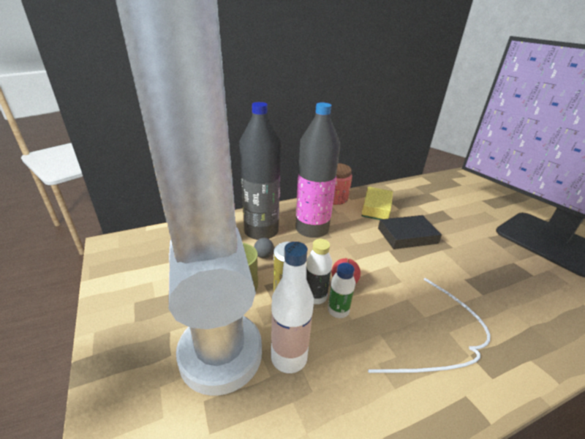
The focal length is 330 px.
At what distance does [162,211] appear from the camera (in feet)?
3.60

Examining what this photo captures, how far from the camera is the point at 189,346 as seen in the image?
0.52 metres

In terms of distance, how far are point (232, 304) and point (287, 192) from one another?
2.900ft

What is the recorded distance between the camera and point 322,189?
744mm

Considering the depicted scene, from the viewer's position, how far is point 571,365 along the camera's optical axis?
55.9 cm

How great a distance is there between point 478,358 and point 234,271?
1.493 feet

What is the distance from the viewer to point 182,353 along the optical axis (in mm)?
508

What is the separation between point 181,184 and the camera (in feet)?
1.05

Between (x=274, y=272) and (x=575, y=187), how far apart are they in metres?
0.73

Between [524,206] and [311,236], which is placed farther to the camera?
[524,206]

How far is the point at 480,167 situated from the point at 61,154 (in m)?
1.98

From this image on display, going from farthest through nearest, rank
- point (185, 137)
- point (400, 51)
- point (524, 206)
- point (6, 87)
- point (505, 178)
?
point (6, 87)
point (400, 51)
point (524, 206)
point (505, 178)
point (185, 137)

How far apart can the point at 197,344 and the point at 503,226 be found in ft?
2.69

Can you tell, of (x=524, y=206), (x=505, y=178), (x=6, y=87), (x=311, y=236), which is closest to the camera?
(x=311, y=236)

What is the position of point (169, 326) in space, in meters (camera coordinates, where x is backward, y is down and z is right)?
(-0.588, 0.190, -0.219)

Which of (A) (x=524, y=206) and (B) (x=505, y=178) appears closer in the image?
(B) (x=505, y=178)

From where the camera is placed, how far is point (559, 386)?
1.727 feet

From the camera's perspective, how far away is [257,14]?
2.947 ft

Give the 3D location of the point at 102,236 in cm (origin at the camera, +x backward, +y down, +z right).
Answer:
(-78.9, 4.1, -45.2)

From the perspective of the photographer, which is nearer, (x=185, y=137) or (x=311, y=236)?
(x=185, y=137)

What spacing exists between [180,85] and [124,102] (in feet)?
2.42

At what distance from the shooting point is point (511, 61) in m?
0.79

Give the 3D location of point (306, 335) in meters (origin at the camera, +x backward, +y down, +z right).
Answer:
(-0.486, 0.170, 0.020)
